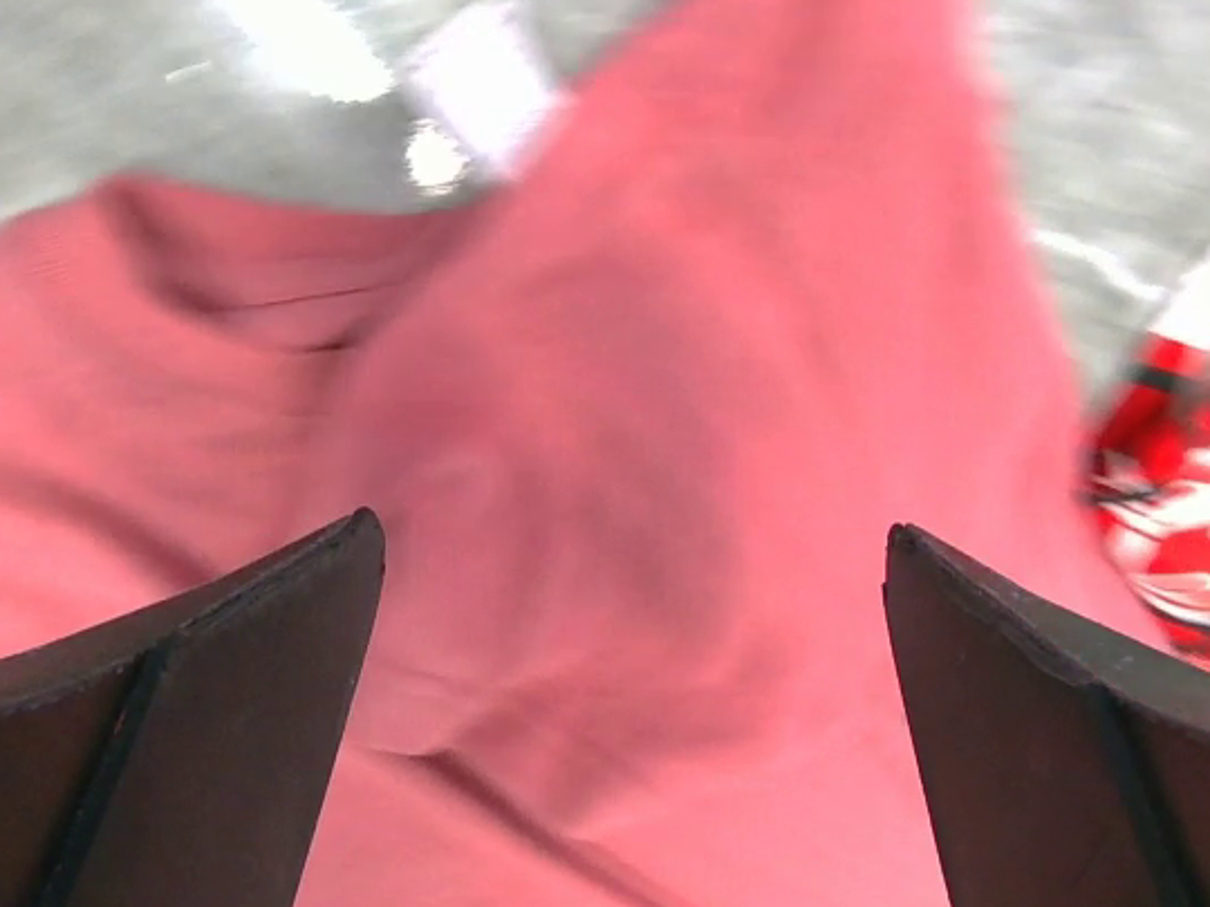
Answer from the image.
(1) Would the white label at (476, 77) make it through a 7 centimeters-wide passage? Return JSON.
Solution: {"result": true}
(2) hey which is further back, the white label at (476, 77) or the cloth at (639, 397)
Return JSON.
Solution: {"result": "cloth"}
